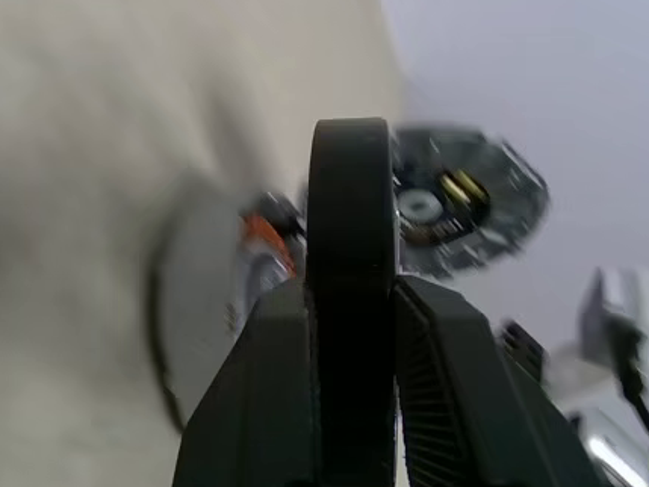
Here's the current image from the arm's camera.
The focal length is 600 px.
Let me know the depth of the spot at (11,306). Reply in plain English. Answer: Somewhere near 13.1 centimetres.
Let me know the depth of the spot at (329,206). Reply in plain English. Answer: Somewhere near 10.1 centimetres.
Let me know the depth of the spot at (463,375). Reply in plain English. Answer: Somewhere near 7.0 centimetres.
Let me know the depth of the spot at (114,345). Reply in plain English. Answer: Somewhere near 16.4 centimetres.
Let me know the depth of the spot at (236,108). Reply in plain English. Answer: Somewhere near 27.6 centimetres.
